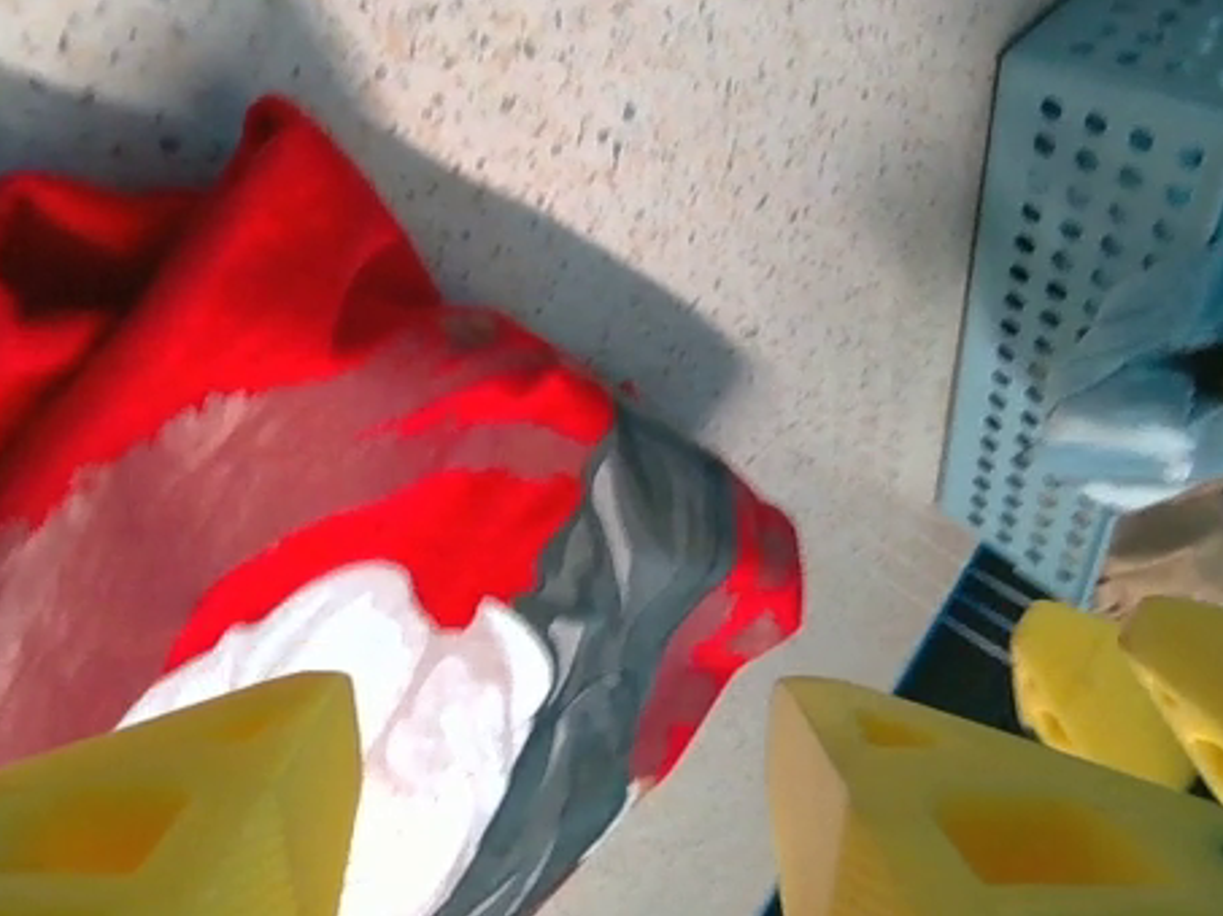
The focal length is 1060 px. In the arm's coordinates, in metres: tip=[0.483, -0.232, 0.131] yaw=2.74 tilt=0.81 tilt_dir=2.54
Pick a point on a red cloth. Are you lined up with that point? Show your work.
Red cloth: at (71, 322)
Going straight down, the gripper lands at: (100, 326)
Error right in the picture ≈ -0.002 m
Error up in the picture ≈ 0.000 m
Picture right, in the arm's axes = (cos(yaw), sin(yaw)) = (cos(2.74), sin(2.74)) = (-0.920, 0.391)
Picture up, in the arm's axes = (-sin(yaw), cos(yaw)) = (-0.391, -0.920)
Move = error right × picture right + error up × picture up = -0.002 × (-0.920, 0.391) + 0.000 × (-0.391, -0.920) = (0.002, -0.001) m
Target = tip + move = (0.483, -0.232) + (0.002, -0.001) = (0.485, -0.233) m
Length of the move = √(0.002² + (-0.001)²) = 0.002 m
Lined up (within 0.02 m)? 0.002 < 0.02, so yes
